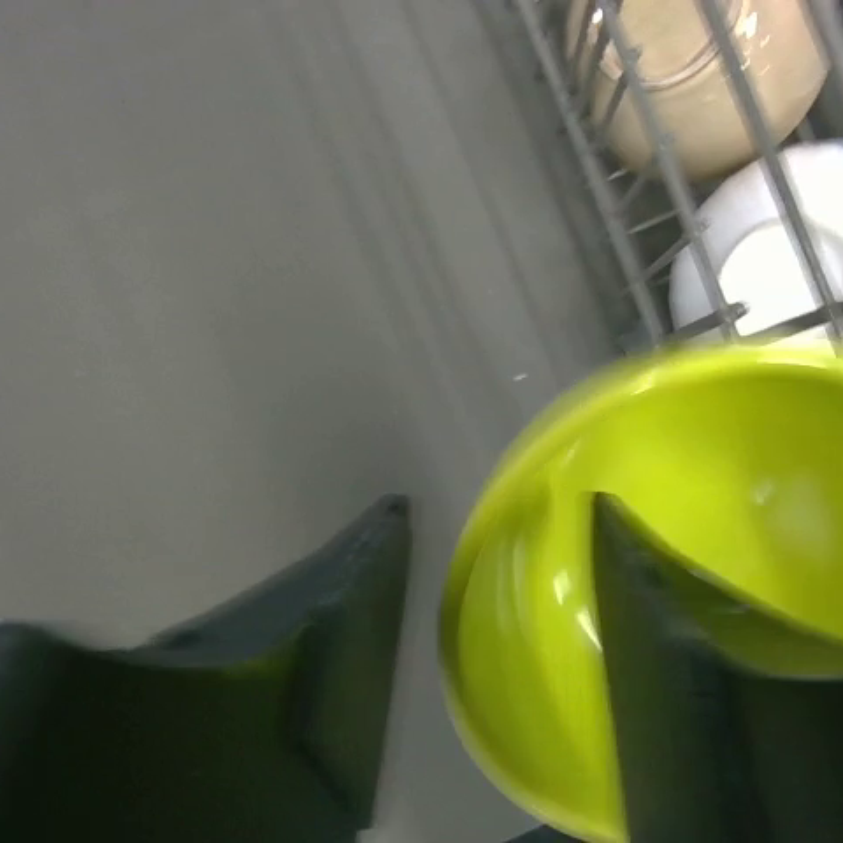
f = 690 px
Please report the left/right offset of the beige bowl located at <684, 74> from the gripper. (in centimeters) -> Taken left-right from the claw, the beige bowl located at <684, 74> is located 7.1 cm to the right.
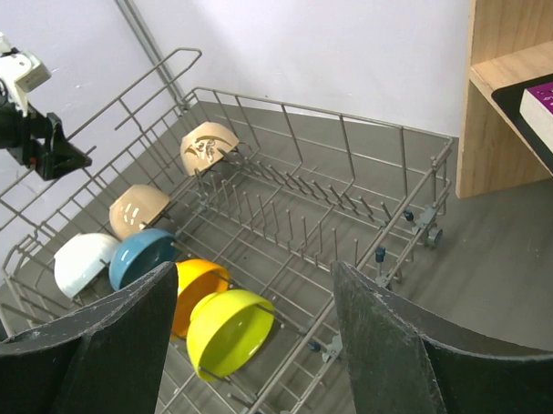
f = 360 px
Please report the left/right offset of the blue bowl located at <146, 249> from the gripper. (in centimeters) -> Taken left-right from the claw, the blue bowl located at <146, 249> is located 16.5 cm to the left.
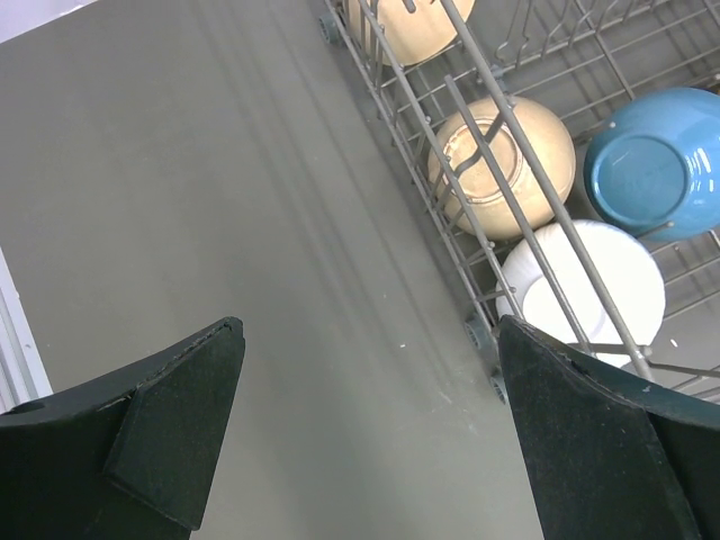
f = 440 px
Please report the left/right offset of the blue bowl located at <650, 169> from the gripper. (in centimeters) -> Taken left-right from the claw, the blue bowl located at <650, 169> is located 19.8 cm to the right.
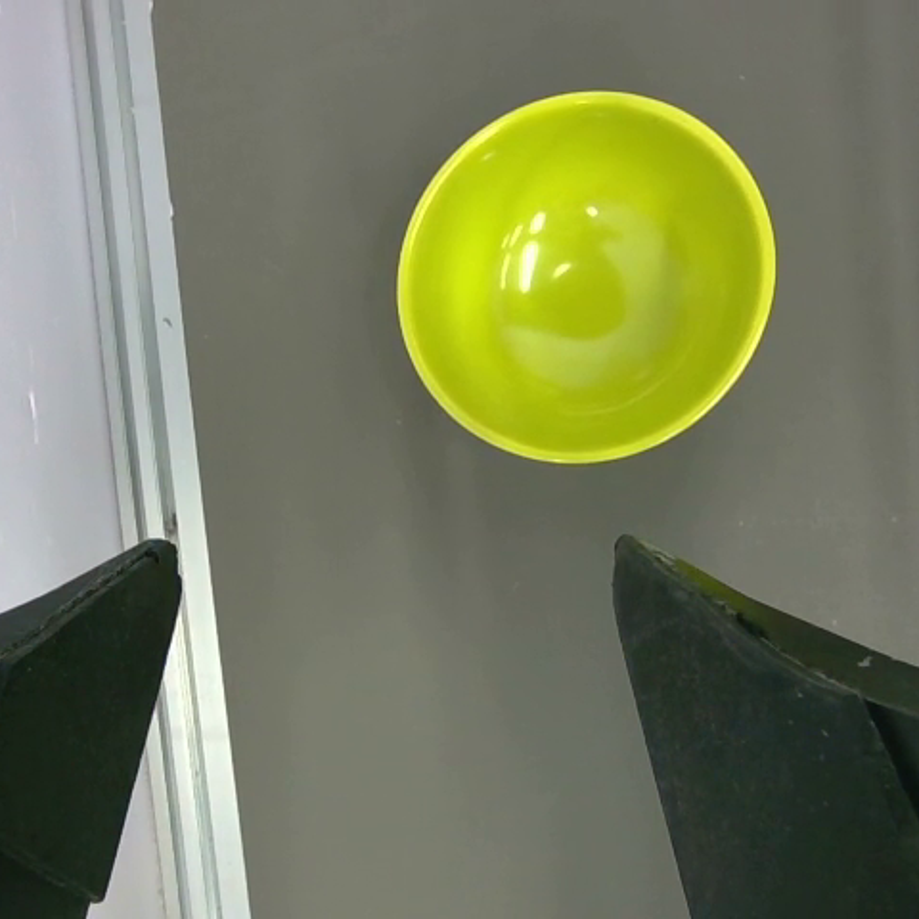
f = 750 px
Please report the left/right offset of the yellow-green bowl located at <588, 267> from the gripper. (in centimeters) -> Taken left-right from the claw, the yellow-green bowl located at <588, 267> is located 6.7 cm to the right.
